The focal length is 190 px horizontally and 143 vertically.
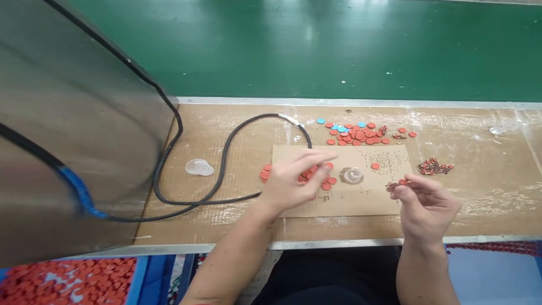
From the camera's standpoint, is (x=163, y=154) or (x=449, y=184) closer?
(x=449, y=184)

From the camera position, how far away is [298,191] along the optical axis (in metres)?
0.231

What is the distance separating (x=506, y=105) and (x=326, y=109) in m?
0.473

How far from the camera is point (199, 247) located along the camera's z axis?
0.331 m

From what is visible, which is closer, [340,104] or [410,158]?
[410,158]

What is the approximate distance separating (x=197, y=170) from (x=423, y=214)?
0.375 m

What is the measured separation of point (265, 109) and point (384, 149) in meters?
0.296

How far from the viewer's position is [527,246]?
33.8cm

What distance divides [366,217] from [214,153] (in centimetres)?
34.8

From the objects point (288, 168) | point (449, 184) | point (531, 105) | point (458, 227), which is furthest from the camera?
point (531, 105)

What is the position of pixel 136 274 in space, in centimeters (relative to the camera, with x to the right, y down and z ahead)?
(-27.9, 34.5, 42.6)

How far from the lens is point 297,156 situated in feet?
0.767

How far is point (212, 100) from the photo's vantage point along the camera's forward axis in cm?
50.3

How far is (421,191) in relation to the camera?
0.670ft

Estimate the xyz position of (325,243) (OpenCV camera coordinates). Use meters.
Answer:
(0.093, 0.213, 0.290)

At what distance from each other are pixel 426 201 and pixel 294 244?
0.769ft

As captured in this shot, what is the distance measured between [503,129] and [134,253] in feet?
2.720

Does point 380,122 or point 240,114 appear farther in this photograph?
point 240,114

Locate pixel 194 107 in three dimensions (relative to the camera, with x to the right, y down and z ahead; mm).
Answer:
(-159, -127, 495)

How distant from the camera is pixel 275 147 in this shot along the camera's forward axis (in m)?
0.406

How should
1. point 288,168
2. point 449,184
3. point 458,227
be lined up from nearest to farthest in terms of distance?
1. point 288,168
2. point 458,227
3. point 449,184

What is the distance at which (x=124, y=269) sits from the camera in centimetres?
53.6

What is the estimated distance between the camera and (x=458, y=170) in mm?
307
